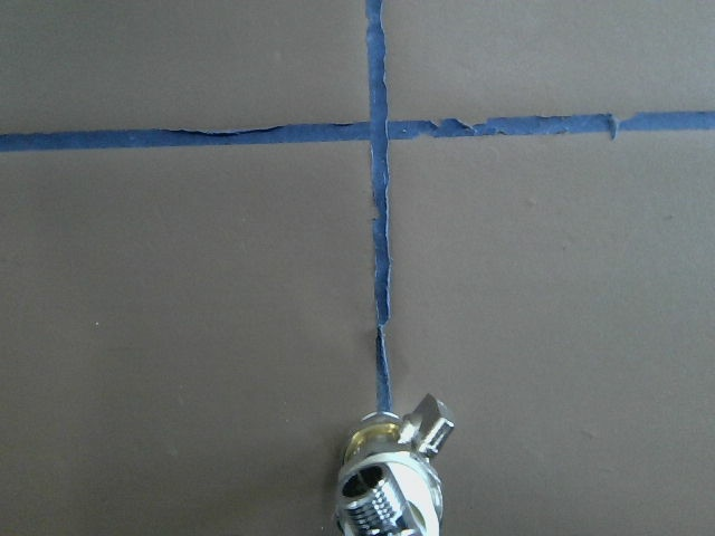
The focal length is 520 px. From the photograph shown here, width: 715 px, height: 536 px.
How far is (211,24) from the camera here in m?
0.285

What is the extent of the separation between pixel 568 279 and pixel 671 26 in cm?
15.0

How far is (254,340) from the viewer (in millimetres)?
280

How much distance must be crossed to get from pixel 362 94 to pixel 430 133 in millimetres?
43

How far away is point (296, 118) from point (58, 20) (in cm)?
14.5

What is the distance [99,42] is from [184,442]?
0.225 m

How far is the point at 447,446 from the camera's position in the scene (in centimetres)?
27.6

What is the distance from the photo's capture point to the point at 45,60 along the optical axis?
0.286 m

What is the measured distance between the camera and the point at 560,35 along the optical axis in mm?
281

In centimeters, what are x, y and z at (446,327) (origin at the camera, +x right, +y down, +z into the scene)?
(4.7, 3.3, 27.8)

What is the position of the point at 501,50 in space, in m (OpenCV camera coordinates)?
(0.077, -0.117, 0.281)

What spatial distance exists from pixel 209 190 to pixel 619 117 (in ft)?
0.741

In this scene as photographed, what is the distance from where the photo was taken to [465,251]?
10.98 inches

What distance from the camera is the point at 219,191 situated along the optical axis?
0.282 m

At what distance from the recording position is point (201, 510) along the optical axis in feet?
0.915

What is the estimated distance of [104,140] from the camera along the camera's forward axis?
284mm

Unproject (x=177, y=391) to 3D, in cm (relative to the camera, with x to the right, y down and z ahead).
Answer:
(-9.9, 6.8, 28.1)

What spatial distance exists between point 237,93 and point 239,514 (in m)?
0.229
